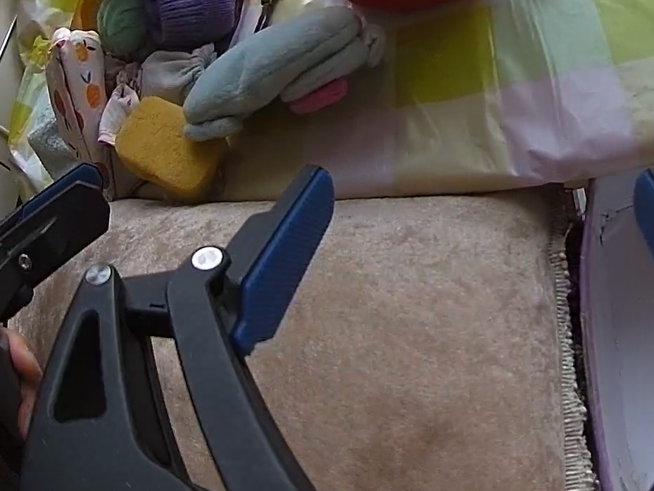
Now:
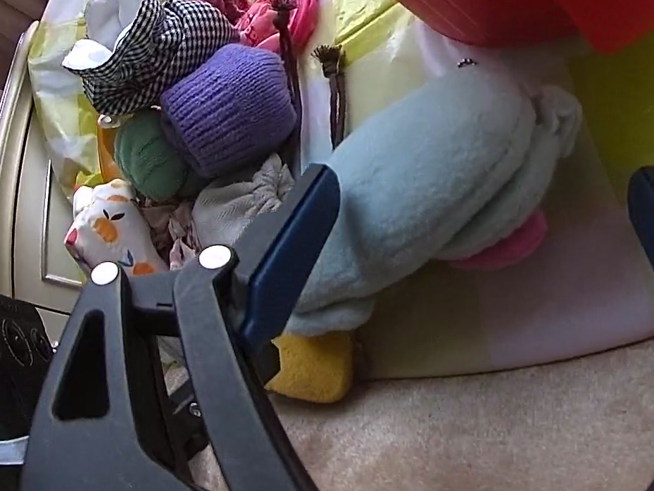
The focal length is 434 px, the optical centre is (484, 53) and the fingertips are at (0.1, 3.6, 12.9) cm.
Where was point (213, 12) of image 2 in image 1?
out of view
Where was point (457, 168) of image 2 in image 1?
[306, 36]
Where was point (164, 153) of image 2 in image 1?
[136, 20]
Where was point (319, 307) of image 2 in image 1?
[209, 118]
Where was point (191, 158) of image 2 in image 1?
[154, 28]
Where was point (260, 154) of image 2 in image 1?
[203, 40]
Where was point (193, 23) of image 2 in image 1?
out of view
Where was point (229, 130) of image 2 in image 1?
[189, 14]
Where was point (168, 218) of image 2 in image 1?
[119, 69]
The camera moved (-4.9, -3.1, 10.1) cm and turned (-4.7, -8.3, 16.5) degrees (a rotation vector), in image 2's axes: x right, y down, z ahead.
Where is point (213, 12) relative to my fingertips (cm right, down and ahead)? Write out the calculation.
Match in image 1: out of view, so can't triangulate
Depth ≈ 21.4 cm
Right of the camera ≈ -15.6 cm
Down from the camera ≈ -2.4 cm
Offset = (right, down, depth) - fingertips = (-15.6, -2.4, 21.4) - (0.1, 3.6, 12.9) = (-15.7, -6.0, 8.5) cm
If I closed now, would that point be between the fingertips? no
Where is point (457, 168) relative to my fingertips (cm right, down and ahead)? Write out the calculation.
Match in image 1: (306, 36)
Lens distortion: small
Without the rotation = (306, 36) rotated by (4.7, 8.3, -16.5) degrees = (372, 43)
Shift in y = 43 - 168 = -125 px
Pixels from centre = 43 - 53 = -10 px
Depth = (focal length × move down - pixels from centre × move ahead) / shift = (434 × (-3.1) - (-10) × 10.1) / (-125) = (-1345.4 - (-101)) / (-125) = -1244.4 / (-125) = 10.0 cm
Right of the camera = (x - centre x) × depth / focal length = (457 - 484) × 10.0 / 434 = -0.6 cm
Down from the camera = (y - centre y) × depth / focal length = (168 - 53) × 10.0 / 434 = 2.6 cm
Offset = (right, down, depth) - fingertips = (-0.6, 2.6, 10.0) - (0.1, 3.6, 12.9) = (-0.7, -1.0, -2.9) cm
If I closed now, would that point be between the fingertips? maybe
